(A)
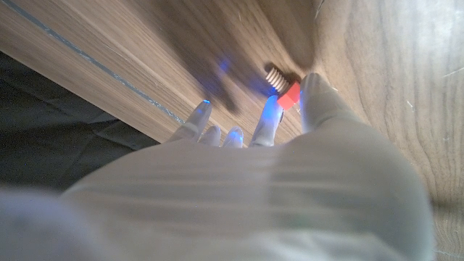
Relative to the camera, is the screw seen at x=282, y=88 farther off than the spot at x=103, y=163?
no
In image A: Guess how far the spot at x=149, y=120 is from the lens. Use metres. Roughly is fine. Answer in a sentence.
That's 0.38 m.
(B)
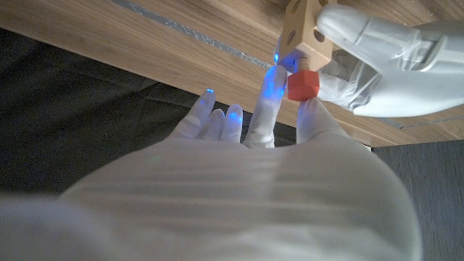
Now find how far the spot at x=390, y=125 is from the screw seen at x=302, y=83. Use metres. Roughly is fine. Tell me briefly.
About 0.67 m apart.
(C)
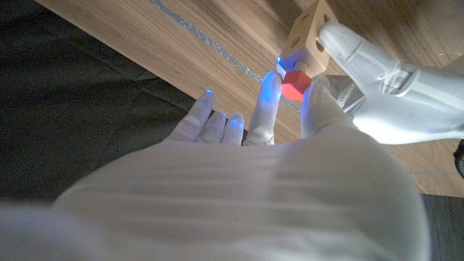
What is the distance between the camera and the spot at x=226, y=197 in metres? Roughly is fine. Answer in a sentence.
It's about 0.06 m away.
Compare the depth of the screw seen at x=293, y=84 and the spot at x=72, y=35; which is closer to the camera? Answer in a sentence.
The screw seen at x=293, y=84 sits closer.
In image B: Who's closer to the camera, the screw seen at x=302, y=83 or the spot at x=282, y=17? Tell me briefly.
The screw seen at x=302, y=83.
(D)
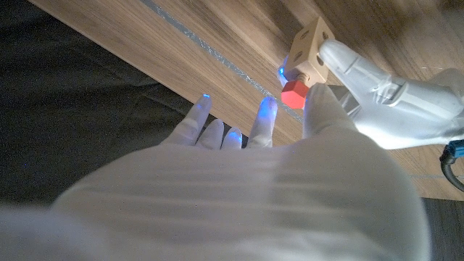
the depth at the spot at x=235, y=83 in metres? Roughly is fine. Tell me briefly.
0.42 m.
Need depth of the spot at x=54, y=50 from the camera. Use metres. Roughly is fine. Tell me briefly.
Somewhere near 0.42 m.
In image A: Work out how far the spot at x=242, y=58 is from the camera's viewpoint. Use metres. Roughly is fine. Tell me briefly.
Approximately 0.15 m.
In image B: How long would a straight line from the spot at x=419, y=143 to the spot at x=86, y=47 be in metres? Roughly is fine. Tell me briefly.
Roughly 1.20 m.
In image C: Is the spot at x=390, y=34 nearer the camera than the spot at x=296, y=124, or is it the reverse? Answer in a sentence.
The spot at x=390, y=34 is closer to the camera.
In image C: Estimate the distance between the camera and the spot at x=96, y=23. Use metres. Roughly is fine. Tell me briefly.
0.40 m from the camera.
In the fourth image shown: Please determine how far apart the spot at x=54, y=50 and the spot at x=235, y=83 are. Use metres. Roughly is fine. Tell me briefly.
Around 0.47 m, point to point.
